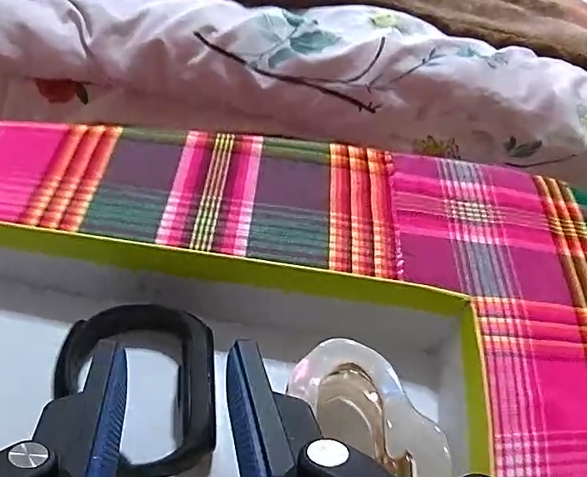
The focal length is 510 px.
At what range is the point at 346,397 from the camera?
0.476ft

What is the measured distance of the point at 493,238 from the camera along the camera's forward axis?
249 millimetres

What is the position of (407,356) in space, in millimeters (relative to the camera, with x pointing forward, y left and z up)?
(190, -45, -44)

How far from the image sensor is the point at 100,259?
17.4 cm

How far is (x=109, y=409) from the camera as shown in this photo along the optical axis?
0.293ft

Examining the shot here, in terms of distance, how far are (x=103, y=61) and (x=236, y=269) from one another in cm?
39.5

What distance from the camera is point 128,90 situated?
1.632 ft

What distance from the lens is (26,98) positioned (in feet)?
1.673

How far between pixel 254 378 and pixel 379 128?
0.436 m

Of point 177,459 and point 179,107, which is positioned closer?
point 177,459

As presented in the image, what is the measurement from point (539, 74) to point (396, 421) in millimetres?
511

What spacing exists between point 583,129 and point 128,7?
0.522 m

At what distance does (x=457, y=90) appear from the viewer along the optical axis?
486 millimetres

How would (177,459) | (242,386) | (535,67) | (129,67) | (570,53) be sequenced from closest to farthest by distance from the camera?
(242,386), (177,459), (129,67), (535,67), (570,53)

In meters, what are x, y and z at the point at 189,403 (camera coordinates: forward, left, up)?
(0.150, 0.030, -0.051)

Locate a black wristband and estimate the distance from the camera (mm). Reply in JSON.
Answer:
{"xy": [168, 395], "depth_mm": 169}

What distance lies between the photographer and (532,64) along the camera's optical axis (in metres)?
0.523

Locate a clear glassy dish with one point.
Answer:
[359, 403]

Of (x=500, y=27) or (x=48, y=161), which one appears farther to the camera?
(x=500, y=27)
